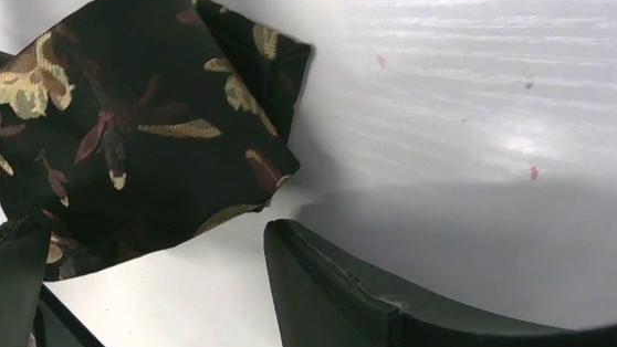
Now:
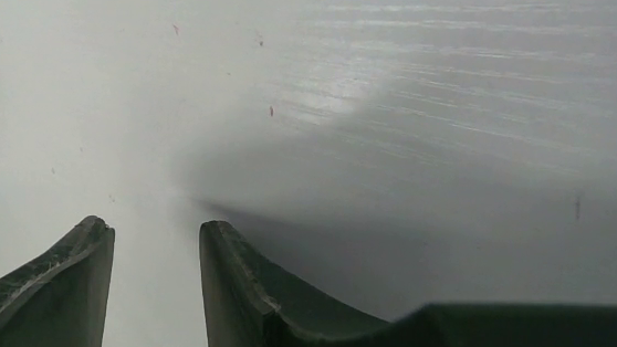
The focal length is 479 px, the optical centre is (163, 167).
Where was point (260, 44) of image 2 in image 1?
[524, 85]
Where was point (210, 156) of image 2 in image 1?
[415, 217]
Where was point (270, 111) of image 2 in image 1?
[528, 171]
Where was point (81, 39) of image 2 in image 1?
hidden
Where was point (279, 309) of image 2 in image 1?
on the gripper
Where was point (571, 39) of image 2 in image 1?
out of view
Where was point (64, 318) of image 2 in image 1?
on the gripper
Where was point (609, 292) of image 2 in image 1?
out of view
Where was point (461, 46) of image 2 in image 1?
out of view
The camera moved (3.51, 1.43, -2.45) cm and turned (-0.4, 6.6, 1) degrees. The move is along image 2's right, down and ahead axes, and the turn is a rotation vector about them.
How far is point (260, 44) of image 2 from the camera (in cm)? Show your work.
In image 1: (524, 85)
Lens distortion: small
With the camera's turn undone = (524, 85) rotated by (0.4, -6.6, -1) degrees = (443, 82)
Disparity in x = 443 - 260 = 183 px
Pixels from centre = 443 - 163 = 280 px
Depth = (focal length × move right - pixels from centre × move ahead) / disparity = (479 × 3.51 - 280 × (-2.45)) / 183 = (1681.29 - (-686)) / 183 = 2367.29 / 183 = 12.9 cm
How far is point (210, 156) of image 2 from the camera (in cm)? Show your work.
In image 1: (415, 217)
Lens distortion: small
With the camera's turn undone = (415, 217) rotated by (0.4, -6.6, -1) degrees = (349, 207)
Disparity in x = 349 - 210 = 139 px
Pixels from centre = 349 - 163 = 186 px
Depth = (focal length × move right - pixels from centre × move ahead) / disparity = (479 × 3.51 - 186 × (-2.45)) / 139 = (1681.29 - (-455.7)) / 139 = 2136.99 / 139 = 15.4 cm
